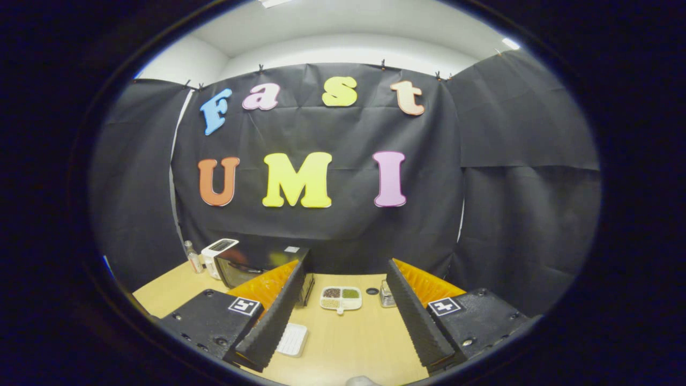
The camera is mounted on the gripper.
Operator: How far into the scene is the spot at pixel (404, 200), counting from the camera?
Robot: Looks like 79.0 cm.
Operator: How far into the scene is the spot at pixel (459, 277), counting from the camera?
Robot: Looks like 68.5 cm.
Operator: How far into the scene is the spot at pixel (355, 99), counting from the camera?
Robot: Looks like 76.8 cm.
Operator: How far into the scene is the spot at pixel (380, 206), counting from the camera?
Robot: Looks like 79.8 cm.
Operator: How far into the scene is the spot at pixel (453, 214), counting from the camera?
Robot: Looks like 78.7 cm.
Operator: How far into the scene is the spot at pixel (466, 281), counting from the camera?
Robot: Looks like 62.5 cm.
